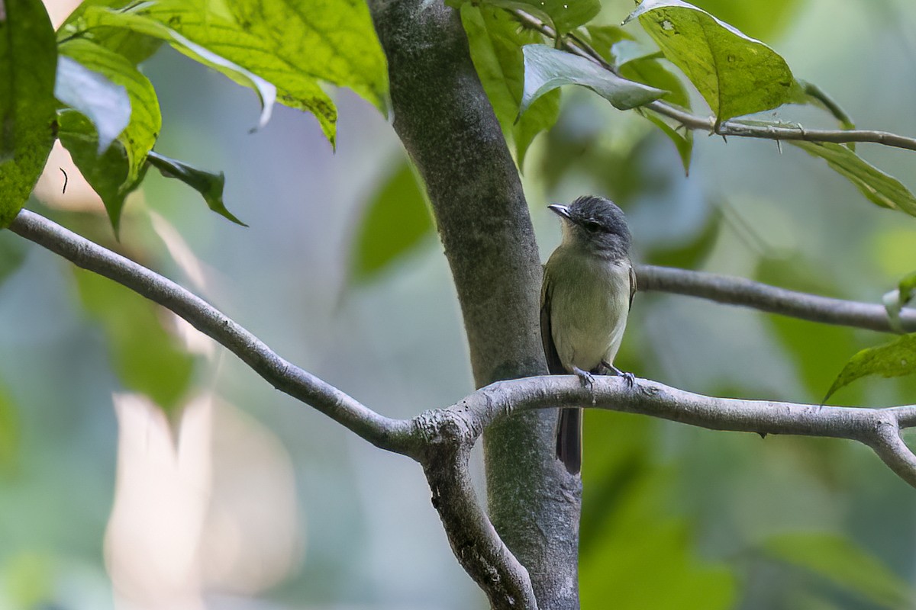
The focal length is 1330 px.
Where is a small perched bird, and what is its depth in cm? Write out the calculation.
Position in the image: (585, 303)
Edge pixels: (568, 470), (598, 198)
Span in pixels = √((598 - 568)² + (470 - 198)²) = 274 px
True span ≈ 11.8 cm
Distance from the camera = focal length × true span / span in pixels = 1330 × 11.8 / 274 = 57.3 cm
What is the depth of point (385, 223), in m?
0.454
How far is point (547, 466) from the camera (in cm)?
40.2
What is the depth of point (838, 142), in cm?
37.5
